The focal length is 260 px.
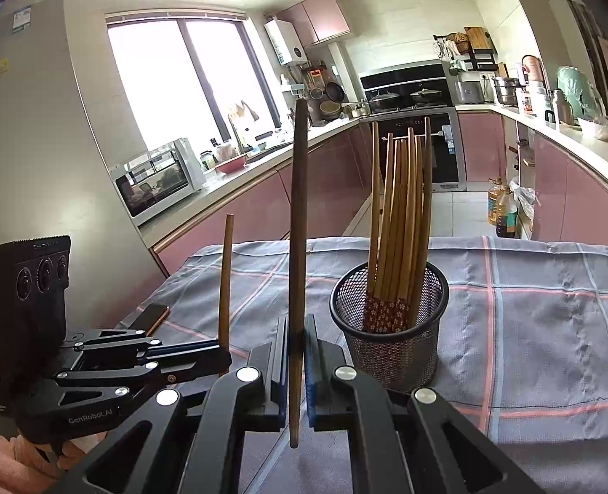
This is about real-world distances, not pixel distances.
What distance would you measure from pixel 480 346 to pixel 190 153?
3.894 feet

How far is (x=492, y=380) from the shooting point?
162mm

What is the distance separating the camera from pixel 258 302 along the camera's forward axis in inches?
14.87

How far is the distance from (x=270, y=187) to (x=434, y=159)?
1685 millimetres

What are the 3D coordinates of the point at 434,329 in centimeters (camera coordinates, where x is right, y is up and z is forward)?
(9.2, -5.6, 15.8)

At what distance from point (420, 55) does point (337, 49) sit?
89.4cm

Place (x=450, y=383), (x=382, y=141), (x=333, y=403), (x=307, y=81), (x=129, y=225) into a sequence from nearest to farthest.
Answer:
(x=333, y=403)
(x=450, y=383)
(x=129, y=225)
(x=382, y=141)
(x=307, y=81)

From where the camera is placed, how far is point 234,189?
1023mm

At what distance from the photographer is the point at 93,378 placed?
0.090m

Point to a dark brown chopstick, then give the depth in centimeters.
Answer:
[299,222], 9.1 centimeters

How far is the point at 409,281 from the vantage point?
0.630 ft

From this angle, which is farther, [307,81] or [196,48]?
[307,81]

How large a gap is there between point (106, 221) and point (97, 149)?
0.199 m

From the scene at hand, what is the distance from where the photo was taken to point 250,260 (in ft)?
1.657

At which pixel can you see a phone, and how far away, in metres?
[153, 317], 0.414 metres

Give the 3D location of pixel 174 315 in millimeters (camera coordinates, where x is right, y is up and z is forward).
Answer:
(-235, -122, 417)

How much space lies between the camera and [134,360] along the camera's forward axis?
0.459ft

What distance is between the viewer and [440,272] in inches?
7.05

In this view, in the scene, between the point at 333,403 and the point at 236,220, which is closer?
the point at 333,403
